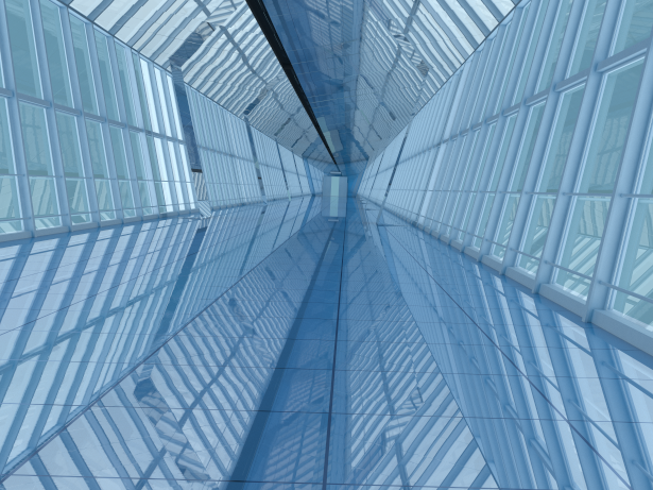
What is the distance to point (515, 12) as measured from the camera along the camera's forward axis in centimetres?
1718

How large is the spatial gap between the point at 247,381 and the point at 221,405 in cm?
53

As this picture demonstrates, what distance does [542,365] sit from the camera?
5.62 meters

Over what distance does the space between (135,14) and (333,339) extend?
13.3m

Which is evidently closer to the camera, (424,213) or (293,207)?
(424,213)

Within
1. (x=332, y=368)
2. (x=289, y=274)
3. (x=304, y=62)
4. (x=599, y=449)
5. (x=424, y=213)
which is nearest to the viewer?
(x=599, y=449)

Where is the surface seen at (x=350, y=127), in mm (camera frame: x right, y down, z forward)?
(1155, -5531, 45966)

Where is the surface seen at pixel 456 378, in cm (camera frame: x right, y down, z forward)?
(67, 64, 516)

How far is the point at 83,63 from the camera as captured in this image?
117ft

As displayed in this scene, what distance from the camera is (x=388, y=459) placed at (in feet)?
12.1

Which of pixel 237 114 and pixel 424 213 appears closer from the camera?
pixel 424 213

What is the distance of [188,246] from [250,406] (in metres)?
10.5

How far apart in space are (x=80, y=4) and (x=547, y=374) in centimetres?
1569

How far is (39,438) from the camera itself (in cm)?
385

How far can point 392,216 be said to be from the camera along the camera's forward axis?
26.0m

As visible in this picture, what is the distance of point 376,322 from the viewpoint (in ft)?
23.4

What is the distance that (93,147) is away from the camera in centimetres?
3460

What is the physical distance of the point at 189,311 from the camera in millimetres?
7391

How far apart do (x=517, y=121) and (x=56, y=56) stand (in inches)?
990

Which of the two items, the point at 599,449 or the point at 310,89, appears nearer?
the point at 599,449

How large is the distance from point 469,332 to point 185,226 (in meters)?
14.7

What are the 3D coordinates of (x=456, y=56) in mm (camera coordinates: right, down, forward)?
(3422, -4705, 23911)

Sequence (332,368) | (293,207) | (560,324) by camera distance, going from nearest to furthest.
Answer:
(332,368) → (560,324) → (293,207)
